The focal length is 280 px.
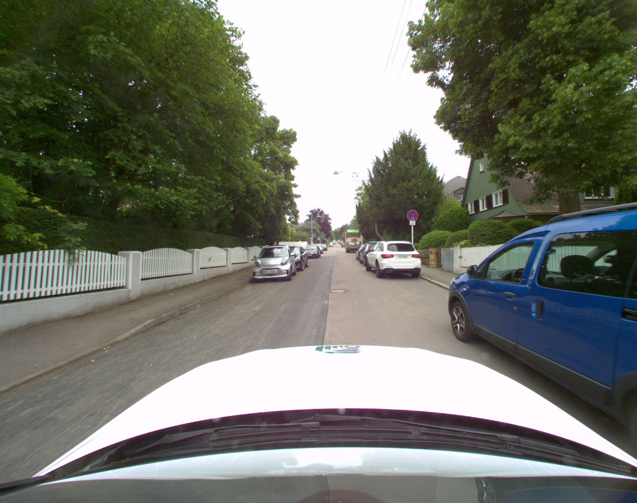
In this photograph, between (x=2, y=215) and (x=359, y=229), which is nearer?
(x=2, y=215)

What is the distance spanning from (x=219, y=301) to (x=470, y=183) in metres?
22.8

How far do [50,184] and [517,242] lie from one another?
38.2ft

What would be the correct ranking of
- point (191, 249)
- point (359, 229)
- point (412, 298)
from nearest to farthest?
point (412, 298) < point (191, 249) < point (359, 229)

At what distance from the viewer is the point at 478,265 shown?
3.82m

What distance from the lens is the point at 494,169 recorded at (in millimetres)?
11653

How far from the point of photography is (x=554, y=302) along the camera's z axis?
2.34m

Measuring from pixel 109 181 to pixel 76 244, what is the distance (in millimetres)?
2338

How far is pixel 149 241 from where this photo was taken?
9.45 m

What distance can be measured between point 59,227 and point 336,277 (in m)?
8.82

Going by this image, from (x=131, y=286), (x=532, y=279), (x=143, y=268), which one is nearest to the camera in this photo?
(x=532, y=279)

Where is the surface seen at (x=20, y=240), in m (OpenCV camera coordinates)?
(-5.84, -0.23, 5.79)

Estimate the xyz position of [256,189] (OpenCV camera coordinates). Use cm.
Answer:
(-349, -352, 1592)

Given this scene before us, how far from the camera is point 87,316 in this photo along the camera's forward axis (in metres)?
6.40

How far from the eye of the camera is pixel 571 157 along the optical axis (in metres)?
9.84

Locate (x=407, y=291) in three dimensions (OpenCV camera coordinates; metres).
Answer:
(2.85, 1.24, 8.63)

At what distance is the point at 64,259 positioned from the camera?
6280 millimetres

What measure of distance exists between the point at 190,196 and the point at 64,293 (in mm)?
4463

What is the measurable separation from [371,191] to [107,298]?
22721 mm

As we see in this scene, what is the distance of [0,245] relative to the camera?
18.0 ft

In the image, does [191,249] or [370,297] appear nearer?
[370,297]

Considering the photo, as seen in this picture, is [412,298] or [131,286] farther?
[131,286]

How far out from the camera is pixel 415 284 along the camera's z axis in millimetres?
10048
